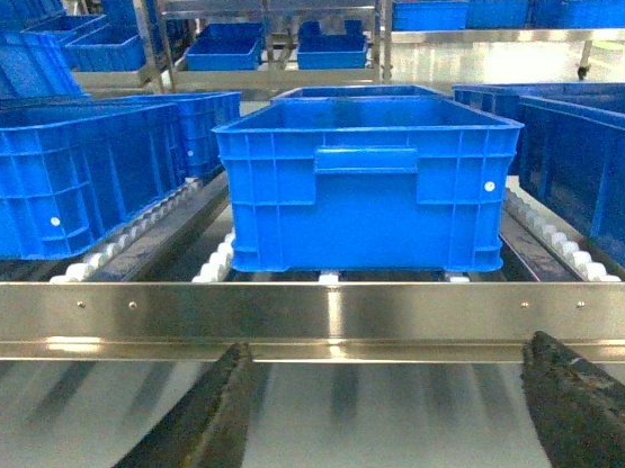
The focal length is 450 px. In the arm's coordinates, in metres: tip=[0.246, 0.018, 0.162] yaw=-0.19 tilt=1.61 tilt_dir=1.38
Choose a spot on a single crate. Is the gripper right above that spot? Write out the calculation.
Single crate: pixel (364, 181)
Spot straight below the gripper: below the picture
Error right in the picture ≈ 0.014 m
Error up in the picture ≈ 0.369 m
Picture right, in the arm's axes = (cos(yaw), sin(yaw)) = (cos(-0.19), sin(-0.19)) = (0.982, -0.189)
Picture up, in the arm's axes = (-sin(yaw), cos(yaw)) = (0.189, 0.982)
Move = error right × picture right + error up × picture up = 0.014 × (0.982, -0.189) + 0.369 × (0.189, 0.982) = (0.083, 0.360) m
Goal = tip + move = (0.246, 0.018) + (0.083, 0.360) = (0.329, 0.378) m
Distance to move = √(0.083² + 0.360²) = 0.369 m
Lined up (within 0.02 m)? 0.369 ≥ 0.02, so no
